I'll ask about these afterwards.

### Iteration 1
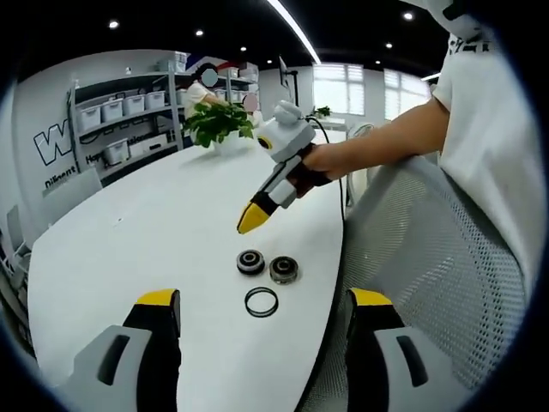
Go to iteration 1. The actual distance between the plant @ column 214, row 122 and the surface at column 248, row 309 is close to 32.9 inches.

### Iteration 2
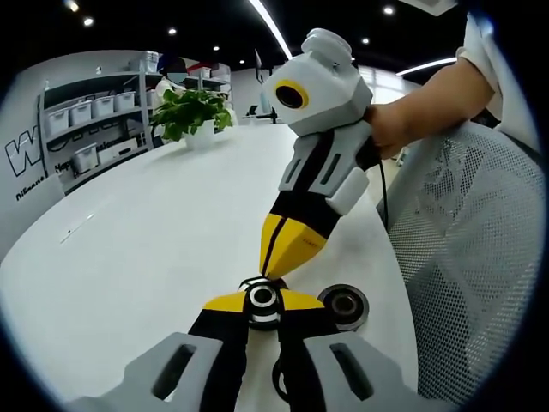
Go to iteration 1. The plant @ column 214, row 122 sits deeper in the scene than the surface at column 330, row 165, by 20.8 inches.
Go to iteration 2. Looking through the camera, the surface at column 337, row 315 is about 4.1 inches away.

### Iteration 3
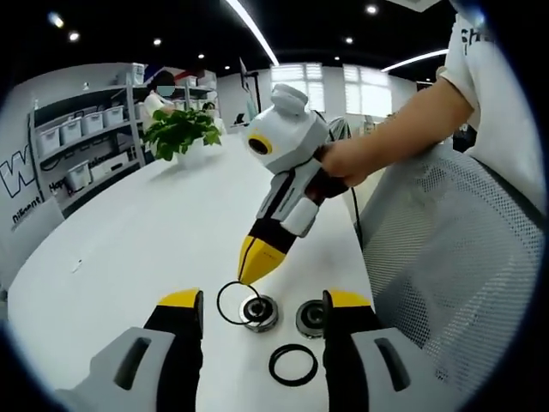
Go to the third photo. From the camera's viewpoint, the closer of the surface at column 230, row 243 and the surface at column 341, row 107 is the surface at column 230, row 243.
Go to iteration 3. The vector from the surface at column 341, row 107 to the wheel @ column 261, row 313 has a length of 236.3 inches.

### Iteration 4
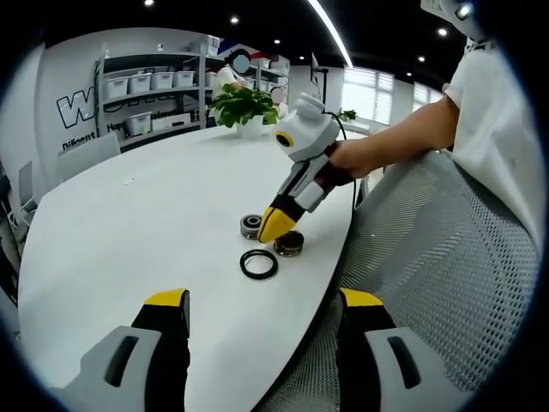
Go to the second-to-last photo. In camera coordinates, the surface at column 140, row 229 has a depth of 13.8 inches.
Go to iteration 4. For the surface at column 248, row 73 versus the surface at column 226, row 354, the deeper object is the surface at column 248, row 73.
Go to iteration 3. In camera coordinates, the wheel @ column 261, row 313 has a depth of 6.5 inches.
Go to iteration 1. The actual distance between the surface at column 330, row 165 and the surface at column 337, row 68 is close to 239.0 inches.
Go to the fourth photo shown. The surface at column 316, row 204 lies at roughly 9.2 inches from the camera.
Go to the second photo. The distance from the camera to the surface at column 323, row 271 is 6.4 inches.
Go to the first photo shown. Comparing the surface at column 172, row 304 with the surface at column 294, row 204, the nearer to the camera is the surface at column 172, row 304.
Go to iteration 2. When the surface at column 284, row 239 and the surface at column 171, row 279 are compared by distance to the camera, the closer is the surface at column 284, row 239.
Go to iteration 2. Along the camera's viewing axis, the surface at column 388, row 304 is 4.7 inches out.
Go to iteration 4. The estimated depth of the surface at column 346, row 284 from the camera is 8.5 inches.
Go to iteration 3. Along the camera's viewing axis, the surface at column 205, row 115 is 27.7 inches out.
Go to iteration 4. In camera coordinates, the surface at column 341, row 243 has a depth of 10.5 inches.
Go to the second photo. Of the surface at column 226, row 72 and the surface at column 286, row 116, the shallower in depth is the surface at column 286, row 116.
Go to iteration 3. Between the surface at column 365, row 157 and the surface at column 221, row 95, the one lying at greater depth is the surface at column 221, row 95.
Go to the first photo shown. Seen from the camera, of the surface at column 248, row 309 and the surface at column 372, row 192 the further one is the surface at column 372, row 192.
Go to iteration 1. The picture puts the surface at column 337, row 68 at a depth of 160.1 inches.
